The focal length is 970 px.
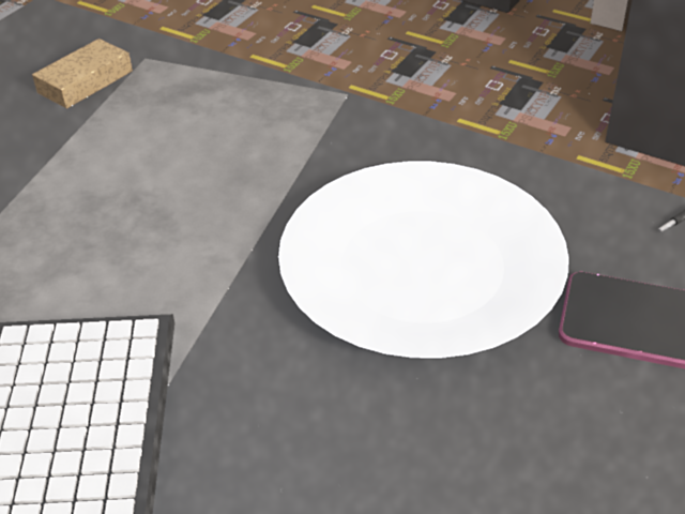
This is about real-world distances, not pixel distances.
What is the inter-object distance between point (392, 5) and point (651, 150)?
2.754 feet

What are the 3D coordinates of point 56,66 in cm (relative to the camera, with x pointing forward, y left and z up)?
(95.9, 28.0, 18.6)

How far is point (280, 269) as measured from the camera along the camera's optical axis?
2.440ft

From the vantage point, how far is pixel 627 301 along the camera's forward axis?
2.376 ft

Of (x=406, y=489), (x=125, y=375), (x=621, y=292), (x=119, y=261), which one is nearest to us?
(x=406, y=489)

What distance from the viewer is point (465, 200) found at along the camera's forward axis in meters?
0.813

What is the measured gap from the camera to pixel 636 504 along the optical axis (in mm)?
606

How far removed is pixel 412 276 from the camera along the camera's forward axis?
75.6cm

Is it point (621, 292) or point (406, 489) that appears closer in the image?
point (406, 489)

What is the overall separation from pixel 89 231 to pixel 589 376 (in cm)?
41.8

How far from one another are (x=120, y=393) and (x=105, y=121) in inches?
13.86

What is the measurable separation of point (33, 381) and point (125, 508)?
0.129m

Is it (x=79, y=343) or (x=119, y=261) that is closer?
(x=79, y=343)

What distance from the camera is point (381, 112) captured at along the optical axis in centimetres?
92.7

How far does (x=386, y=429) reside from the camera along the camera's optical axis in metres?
0.654

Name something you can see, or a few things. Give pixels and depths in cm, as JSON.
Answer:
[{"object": "plug", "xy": [681, 216], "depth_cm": 79.5}, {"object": "phone", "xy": [673, 328], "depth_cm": 70.3}, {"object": "box", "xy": [82, 73], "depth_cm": 94.9}, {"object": "plate", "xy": [423, 259], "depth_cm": 77.0}]

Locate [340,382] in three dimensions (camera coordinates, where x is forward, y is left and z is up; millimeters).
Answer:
(685, 1, -89)

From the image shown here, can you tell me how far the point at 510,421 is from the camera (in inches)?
25.85
